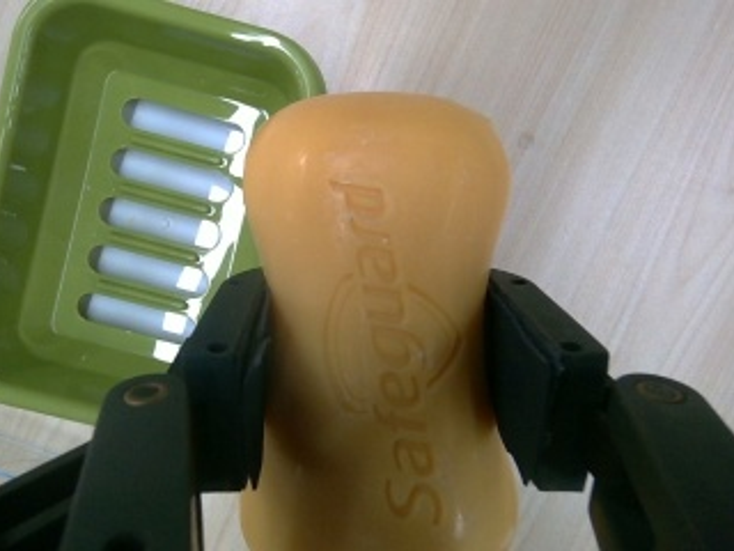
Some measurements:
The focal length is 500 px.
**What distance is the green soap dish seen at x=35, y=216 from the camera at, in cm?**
~15.3 cm

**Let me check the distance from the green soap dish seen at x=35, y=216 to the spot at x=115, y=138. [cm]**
~3.7 cm

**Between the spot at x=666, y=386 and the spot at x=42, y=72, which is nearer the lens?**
the spot at x=666, y=386

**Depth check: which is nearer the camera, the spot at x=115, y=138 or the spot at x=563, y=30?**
the spot at x=115, y=138

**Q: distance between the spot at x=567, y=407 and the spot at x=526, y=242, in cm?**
~13.1 cm

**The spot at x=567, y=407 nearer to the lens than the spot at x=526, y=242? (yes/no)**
yes

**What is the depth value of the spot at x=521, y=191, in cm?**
~19.2 cm

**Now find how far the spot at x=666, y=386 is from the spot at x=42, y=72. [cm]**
~17.3 cm

